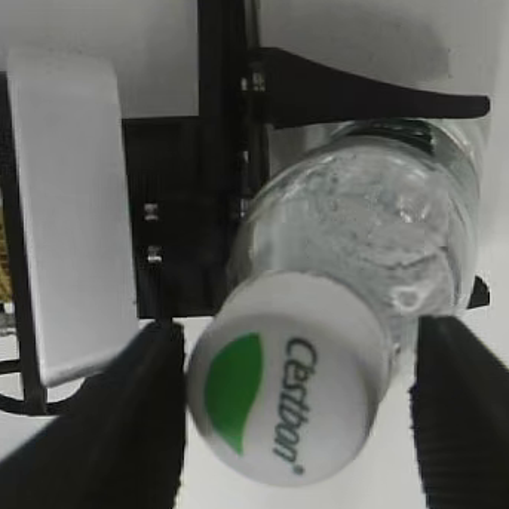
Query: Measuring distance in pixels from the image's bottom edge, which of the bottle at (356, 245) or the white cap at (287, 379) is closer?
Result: The white cap.
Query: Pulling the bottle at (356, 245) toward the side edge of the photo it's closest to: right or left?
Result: Right.
